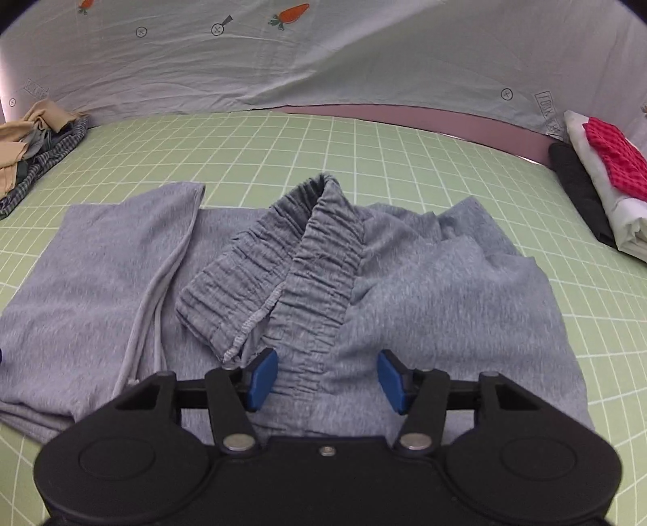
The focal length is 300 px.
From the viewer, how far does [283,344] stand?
0.151 metres

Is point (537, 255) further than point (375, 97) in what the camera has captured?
No

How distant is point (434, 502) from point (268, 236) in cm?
16.9

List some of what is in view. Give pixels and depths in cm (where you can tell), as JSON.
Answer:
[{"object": "carrot-print sheet", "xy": [324, 61], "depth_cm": 43.7}, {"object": "bunched elastic waistband", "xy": [291, 251]}]

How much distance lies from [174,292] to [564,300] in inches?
14.60

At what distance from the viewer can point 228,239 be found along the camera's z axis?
0.814 feet

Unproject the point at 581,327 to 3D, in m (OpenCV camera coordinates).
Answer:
(0.261, 0.049, 0.228)

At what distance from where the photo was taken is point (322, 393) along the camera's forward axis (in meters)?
0.141

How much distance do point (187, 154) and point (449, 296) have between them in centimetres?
39.5

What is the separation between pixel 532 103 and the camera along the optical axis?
0.453m

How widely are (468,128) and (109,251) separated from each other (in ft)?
2.055

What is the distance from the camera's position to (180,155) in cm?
37.5

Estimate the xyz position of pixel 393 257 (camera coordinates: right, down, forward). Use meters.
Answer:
(0.045, -0.016, 0.211)

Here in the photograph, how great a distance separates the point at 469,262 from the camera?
0.671 ft

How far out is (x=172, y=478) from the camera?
4.1 centimetres

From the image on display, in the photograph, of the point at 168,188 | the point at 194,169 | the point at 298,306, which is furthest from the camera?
the point at 194,169

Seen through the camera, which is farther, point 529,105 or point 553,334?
point 529,105

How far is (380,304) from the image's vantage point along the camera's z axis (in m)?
0.177
